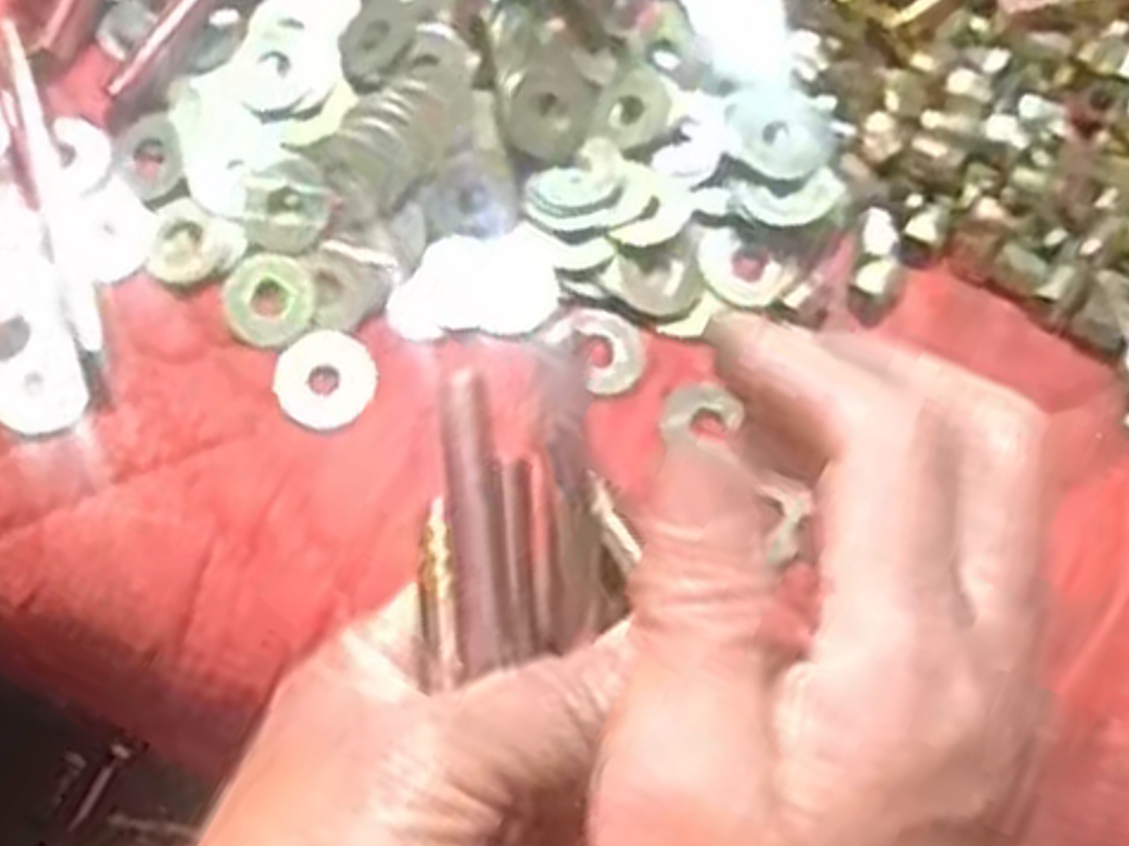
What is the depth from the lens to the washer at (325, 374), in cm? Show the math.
Edges: (272, 380), (378, 380)
True size across the view ≈ 2.4 cm
Apparent size = 378 - 272 = 106 px
Focal length ≈ 1760 px
Distance = focal length · true size / apparent size = 1760 · 2.4 / 106 = 39.8 cm
